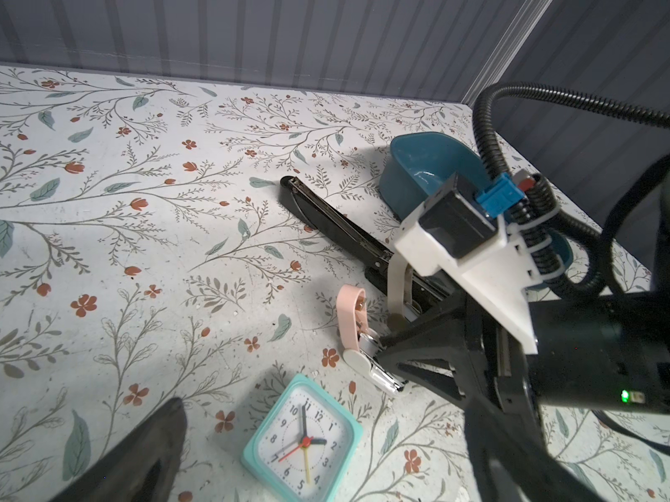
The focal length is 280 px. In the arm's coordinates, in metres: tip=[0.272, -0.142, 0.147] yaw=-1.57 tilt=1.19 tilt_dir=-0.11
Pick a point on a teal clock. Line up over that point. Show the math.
Teal clock: pixel (303, 443)
Spot straight below the gripper: (274, 459)
Gap right in the image: about 0.018 m
Gap up in the image: about 0.008 m
Image right, in the arm's axes = (cos(yaw), sin(yaw)) = (cos(-1.57), sin(-1.57)) = (0.001, -1.000)
Image up, in the arm's axes = (-sin(yaw), cos(yaw)) = (1.000, 0.001)
Move = gap right * image right + gap up * image up = 0.018 * (0.001, -1.000) + 0.008 * (1.000, 0.001) = (0.008, -0.018) m
New position = tip + move = (0.272, -0.142) + (0.008, -0.018) = (0.280, -0.160) m
Length of the move = sqrt(0.008^2 + (-0.018)^2) = 0.01970 m
Lined up already (within 0.02 m)? 0.01970 < 0.02, so yes
